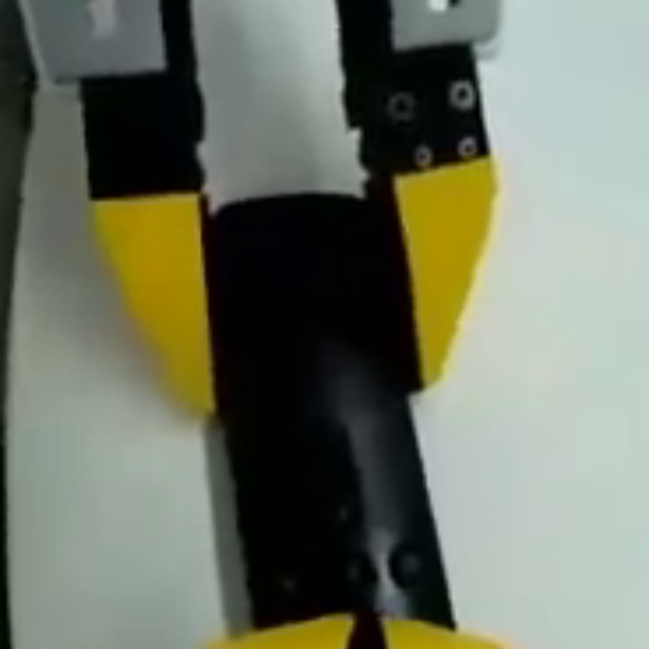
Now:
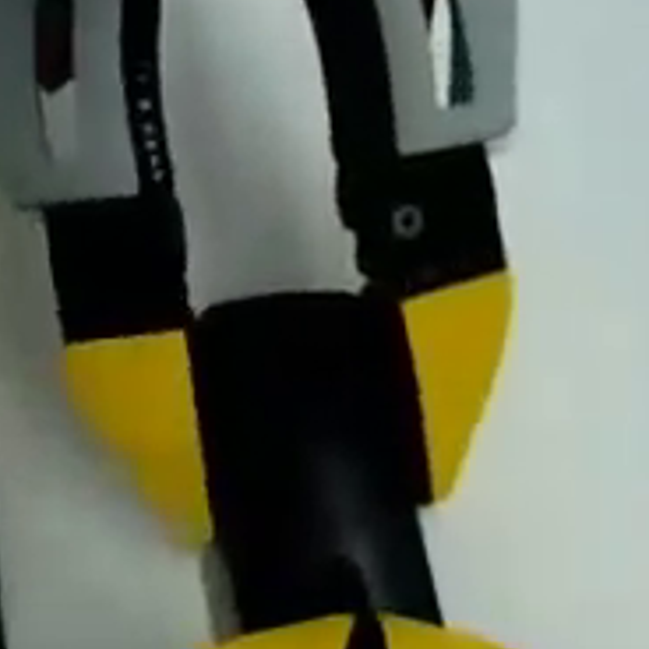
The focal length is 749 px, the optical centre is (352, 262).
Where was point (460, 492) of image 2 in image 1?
[449, 379]
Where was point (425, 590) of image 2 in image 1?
[413, 471]
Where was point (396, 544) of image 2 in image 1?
[387, 423]
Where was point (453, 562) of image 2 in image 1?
[444, 461]
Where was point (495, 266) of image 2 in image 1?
[480, 153]
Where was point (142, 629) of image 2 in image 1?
[141, 507]
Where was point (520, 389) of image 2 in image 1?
[515, 306]
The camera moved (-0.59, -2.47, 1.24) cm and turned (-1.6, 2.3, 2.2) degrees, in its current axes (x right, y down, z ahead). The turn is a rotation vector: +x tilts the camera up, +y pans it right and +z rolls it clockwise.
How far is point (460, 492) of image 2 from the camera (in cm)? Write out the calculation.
In image 1: (449, 379)
Lens distortion: too large to triangulate
Depth by eye ≈ 15.4 cm
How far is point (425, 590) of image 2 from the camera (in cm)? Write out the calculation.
In image 1: (413, 471)
Lens distortion: too large to triangulate
Depth by eye ≈ 12.8 cm
